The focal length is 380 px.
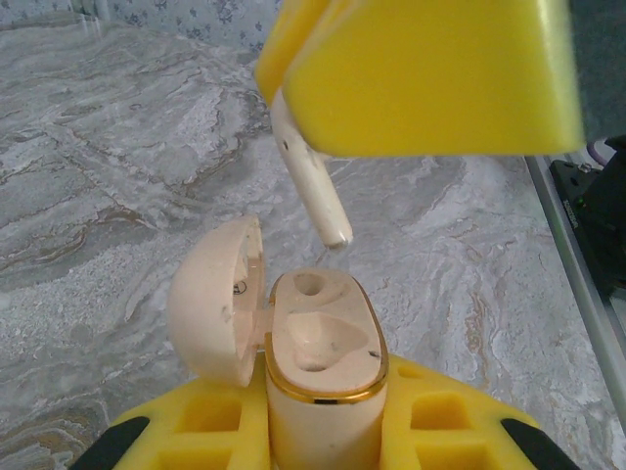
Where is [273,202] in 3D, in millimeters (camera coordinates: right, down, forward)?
(-32, -28, 330)

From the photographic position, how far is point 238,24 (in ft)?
2.002

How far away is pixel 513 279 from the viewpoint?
305 millimetres

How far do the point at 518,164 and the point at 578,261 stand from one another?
0.157 m

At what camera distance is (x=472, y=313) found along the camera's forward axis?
10.76 inches

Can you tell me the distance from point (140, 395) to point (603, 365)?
29.6cm

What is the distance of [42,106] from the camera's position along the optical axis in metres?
0.382

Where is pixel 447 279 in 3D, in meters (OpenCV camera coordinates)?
(0.105, 0.034, 0.295)

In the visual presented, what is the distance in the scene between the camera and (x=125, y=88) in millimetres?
434

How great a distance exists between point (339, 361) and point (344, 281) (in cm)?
2.4

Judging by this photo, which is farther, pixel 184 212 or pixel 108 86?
pixel 108 86

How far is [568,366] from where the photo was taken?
25.3cm

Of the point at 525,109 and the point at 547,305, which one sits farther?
the point at 547,305

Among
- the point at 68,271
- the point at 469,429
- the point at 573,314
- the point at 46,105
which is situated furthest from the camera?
the point at 46,105

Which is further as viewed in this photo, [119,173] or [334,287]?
[119,173]

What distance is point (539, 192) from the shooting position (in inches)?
16.13

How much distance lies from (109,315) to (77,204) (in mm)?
111

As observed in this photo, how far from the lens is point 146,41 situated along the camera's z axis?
0.544m

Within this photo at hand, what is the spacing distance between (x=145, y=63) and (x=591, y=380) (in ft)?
1.844

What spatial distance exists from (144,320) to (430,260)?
0.700 feet

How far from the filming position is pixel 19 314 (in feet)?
0.723

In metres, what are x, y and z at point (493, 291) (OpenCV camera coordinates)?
(0.140, 0.043, 0.293)

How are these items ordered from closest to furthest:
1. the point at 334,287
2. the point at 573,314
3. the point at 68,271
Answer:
1. the point at 334,287
2. the point at 68,271
3. the point at 573,314
